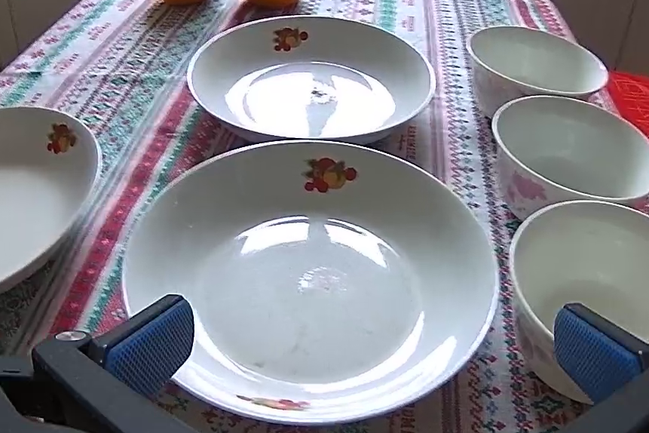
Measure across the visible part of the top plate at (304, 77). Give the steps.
Real span ≈ 18.1 cm
Edge pixels: (187, 78), (434, 80)
Span in pixels = √((434 − 187)² + (80 − 78)²) = 247 px
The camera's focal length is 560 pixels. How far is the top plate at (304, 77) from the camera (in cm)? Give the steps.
Distance from the camera = focal length × real span / span in pixels = 560 × 18.1 / 247 = 41.0 cm
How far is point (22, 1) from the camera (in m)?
1.18
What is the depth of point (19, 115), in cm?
33.5
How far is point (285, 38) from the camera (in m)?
0.47
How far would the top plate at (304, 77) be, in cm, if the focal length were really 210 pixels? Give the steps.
Distance from the camera = focal length × real span / span in pixels = 210 × 18.1 / 247 = 15.4 cm
